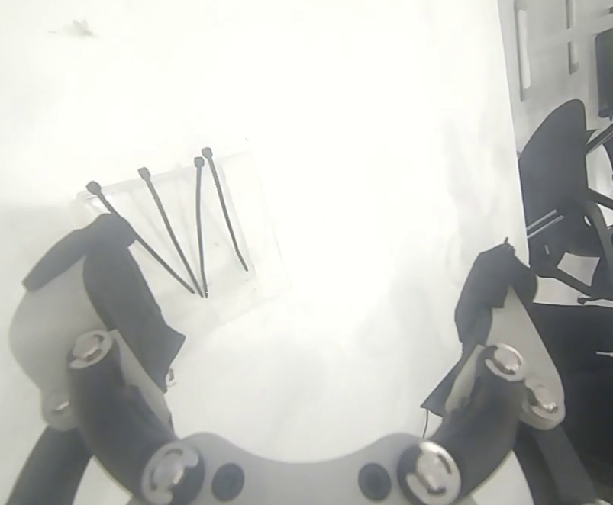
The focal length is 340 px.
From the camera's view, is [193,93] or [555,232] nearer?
[193,93]

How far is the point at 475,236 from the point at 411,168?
15.1 cm

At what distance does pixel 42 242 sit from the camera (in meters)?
0.18

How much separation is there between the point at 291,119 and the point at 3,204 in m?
0.18

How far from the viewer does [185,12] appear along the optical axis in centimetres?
21.0

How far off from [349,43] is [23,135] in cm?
24.7

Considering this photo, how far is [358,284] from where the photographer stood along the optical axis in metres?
0.32

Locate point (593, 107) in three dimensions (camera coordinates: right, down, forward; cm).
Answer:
(208.5, -106.3, 240.1)

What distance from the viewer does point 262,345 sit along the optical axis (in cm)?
26.6

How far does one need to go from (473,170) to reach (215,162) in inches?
13.15

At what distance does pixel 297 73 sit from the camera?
0.856ft

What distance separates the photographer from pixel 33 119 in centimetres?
17.4

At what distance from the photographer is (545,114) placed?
1988 mm

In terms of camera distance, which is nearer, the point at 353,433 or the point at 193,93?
the point at 193,93

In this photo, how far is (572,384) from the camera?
57.5 centimetres

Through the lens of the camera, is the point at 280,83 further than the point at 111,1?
Yes

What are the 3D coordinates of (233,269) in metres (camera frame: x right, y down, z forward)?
(-0.052, 0.011, 0.244)

